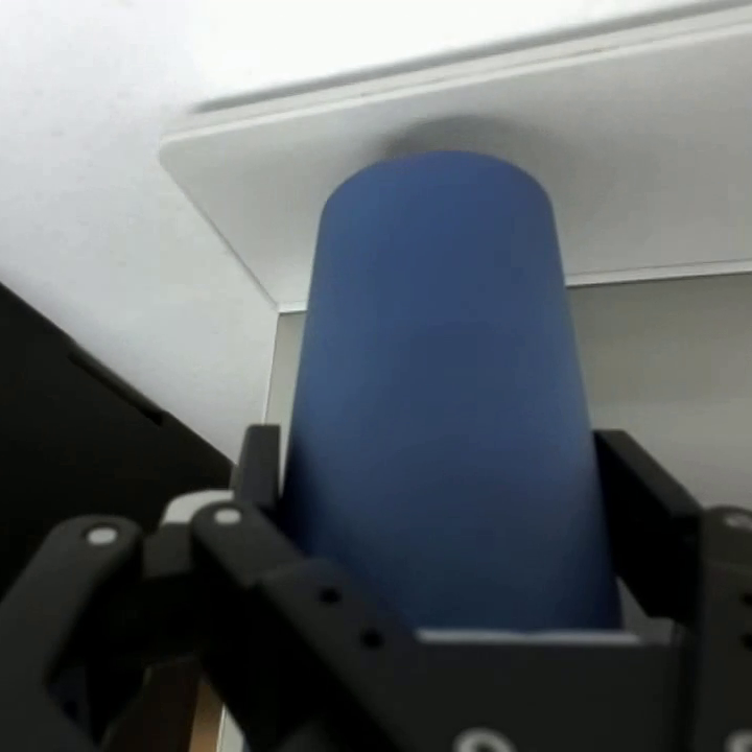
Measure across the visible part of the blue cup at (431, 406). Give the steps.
Physical size ≈ 6.1 cm
Edge pixels: (290, 430), (582, 381)
Size in the image = √((582 - 290)² + (430 - 381)²) = 296 px
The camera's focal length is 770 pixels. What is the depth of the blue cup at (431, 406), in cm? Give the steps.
Distance from the camera = focal length × physical size / size in the image = 770 × 6.1 / 296 = 15.9 cm
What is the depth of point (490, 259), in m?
0.162
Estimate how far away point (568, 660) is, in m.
0.093
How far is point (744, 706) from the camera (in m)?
0.075
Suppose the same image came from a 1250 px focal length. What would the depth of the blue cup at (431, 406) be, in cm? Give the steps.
Distance from the camera = focal length × physical size / size in the image = 1250 × 6.1 / 296 = 25.8 cm
